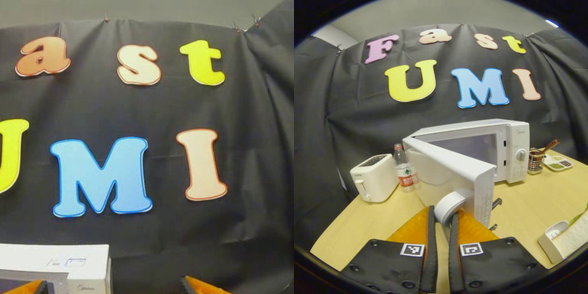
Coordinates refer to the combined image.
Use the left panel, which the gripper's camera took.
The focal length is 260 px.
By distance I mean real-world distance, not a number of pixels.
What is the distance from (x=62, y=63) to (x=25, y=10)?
169.6 cm

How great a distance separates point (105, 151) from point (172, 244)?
0.457m

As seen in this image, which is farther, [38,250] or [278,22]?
[278,22]

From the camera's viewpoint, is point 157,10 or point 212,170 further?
point 157,10

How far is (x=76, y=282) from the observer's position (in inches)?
16.84

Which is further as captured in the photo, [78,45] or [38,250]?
[78,45]

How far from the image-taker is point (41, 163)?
2.780 ft

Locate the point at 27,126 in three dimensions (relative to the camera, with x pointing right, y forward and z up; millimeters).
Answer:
(-439, 871, 93)

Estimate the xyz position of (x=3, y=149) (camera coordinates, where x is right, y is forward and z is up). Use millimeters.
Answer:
(-517, 827, 1)

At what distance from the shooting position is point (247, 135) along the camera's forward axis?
1.013m

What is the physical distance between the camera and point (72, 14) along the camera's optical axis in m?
2.146

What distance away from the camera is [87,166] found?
882mm

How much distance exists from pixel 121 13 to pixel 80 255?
7.838 feet

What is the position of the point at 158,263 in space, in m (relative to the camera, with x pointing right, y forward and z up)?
(0.051, 0.828, -0.470)

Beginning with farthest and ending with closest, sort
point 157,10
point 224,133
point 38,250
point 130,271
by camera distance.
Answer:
point 157,10
point 224,133
point 130,271
point 38,250

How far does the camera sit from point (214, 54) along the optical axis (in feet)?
3.662

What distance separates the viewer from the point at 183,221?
2.912 feet

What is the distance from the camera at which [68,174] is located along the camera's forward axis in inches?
33.83

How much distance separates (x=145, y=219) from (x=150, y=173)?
0.190 meters

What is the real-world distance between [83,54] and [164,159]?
602 mm

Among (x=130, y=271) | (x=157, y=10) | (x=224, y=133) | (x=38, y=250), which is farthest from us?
(x=157, y=10)

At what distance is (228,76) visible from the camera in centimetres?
109.3

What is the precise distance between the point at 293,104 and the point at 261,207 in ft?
1.585
